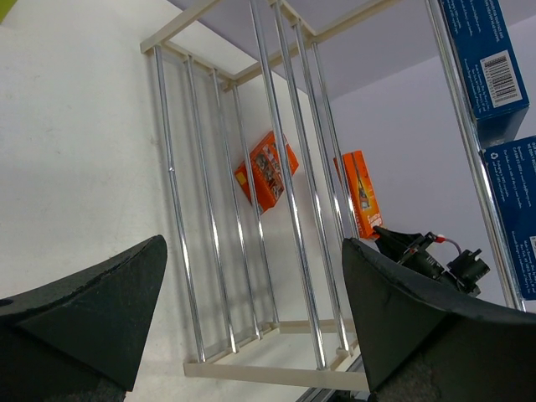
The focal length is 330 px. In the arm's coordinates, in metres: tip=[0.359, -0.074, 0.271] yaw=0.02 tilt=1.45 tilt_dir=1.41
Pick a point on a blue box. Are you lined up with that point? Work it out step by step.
Blue box: at (488, 67)
Going straight down, the gripper lands at: (22, 299)
Gap right in the picture ≈ 0.119 m
Gap up in the picture ≈ 0.149 m
Picture right, in the arm's axes = (cos(yaw), sin(yaw)) = (cos(0.02), sin(0.02)) = (1.000, 0.020)
Picture up, in the arm's axes = (-sin(yaw), cos(yaw)) = (-0.020, 1.000)
Move = gap right × picture right + gap up × picture up = 0.119 × (1.000, 0.020) + 0.149 × (-0.020, 1.000) = (0.116, 0.151) m
Goal = tip + move = (0.359, -0.074) + (0.116, 0.151) = (0.475, 0.077) m
Distance to move = √(0.116² + 0.151²) = 0.190 m
Lined up (within 0.02 m)? 0.190 ≥ 0.02, so no
